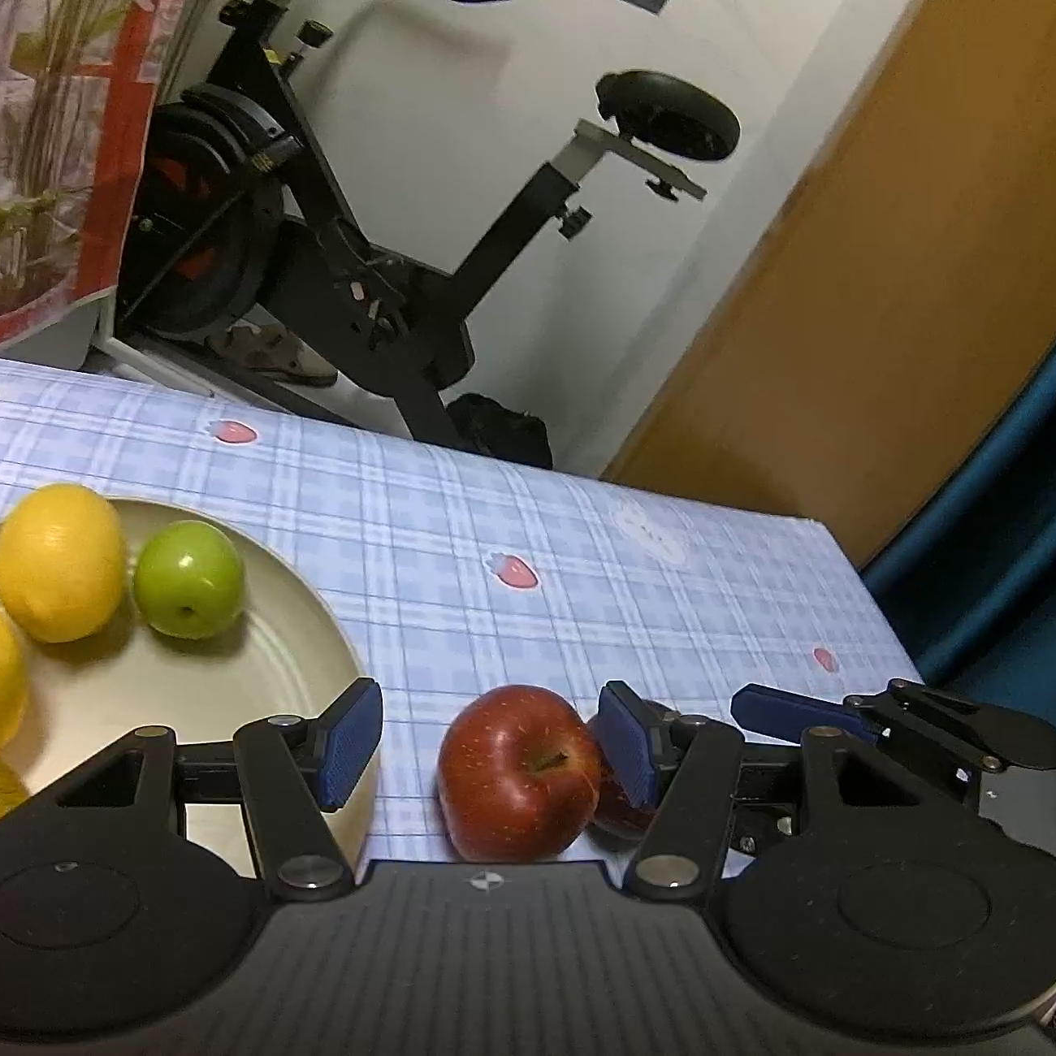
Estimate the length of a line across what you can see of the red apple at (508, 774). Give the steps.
Physical span: about 5.8 cm
Edges: (436, 774), (603, 774)
Apparent span = 603 - 436 = 167 px
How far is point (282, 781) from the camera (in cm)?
8.0
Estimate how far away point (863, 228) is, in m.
0.405
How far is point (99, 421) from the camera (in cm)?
27.9
